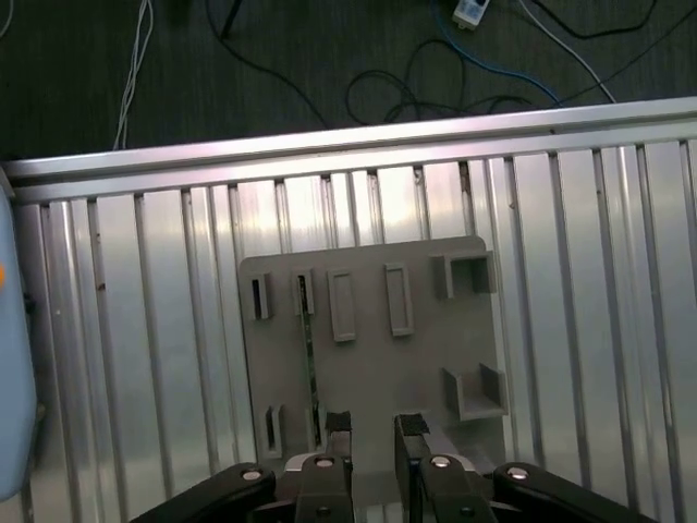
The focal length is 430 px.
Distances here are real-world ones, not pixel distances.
Prompt: How far is it from the spot at pixel column 127, row 98 over to the spot at pixel column 268, row 202? Tell me briefly.
Response: Looks like 1067 mm.

Prompt: Does the spot at pixel column 370, row 105 sit beyond the 2000 mm mark from the camera? Answer yes or no.
Response: no

Prompt: distance from camera to the spot at pixel column 123, row 37? Tell me briefly.
Response: Roughly 1196 mm from the viewpoint.

Prompt: Depth reading at the spot at pixel column 268, row 202? Tell me briefly.
Response: About 368 mm.

Prompt: distance camera the spot at pixel column 624, row 135
Tell me briefly.
Response: Depth: 374 mm.

Prompt: Estimate how far from the lens the spot at pixel column 167, row 372 is. Tell me briefly.
Response: I'd say 363 mm.

Prompt: Which is at a greater distance from the camera, the spot at pixel column 77, row 397 or the spot at pixel column 127, row 98? Tell me briefly.
Response: the spot at pixel column 127, row 98

